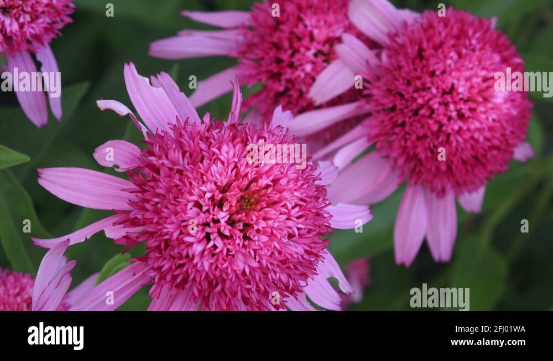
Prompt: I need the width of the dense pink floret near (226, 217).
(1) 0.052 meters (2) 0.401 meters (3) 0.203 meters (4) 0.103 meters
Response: (1)

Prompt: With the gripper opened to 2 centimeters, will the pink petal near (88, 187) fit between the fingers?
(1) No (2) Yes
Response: (2)

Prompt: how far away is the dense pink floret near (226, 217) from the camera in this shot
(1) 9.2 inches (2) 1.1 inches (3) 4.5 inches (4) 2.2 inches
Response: (1)

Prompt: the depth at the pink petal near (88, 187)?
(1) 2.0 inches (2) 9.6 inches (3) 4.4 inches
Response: (2)

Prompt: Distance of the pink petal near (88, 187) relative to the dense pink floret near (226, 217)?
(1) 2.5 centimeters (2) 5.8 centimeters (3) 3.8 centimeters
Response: (3)

